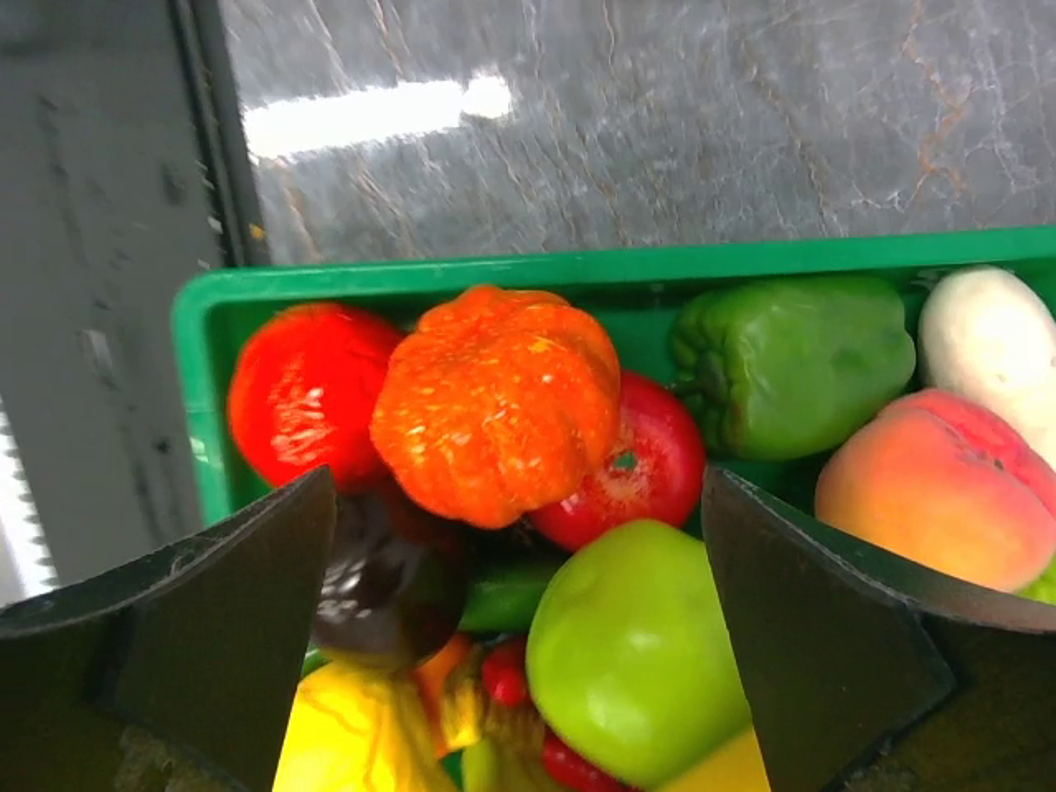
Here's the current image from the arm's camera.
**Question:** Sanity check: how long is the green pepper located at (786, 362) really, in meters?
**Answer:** ~0.091 meters

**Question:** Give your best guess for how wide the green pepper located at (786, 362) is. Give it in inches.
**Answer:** ~2.6 inches

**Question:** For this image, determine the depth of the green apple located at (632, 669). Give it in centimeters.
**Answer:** ~17.2 centimeters

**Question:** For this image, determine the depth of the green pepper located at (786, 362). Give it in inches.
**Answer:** ~9.1 inches

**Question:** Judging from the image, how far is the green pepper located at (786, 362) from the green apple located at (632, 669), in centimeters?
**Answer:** ~12.2 centimeters

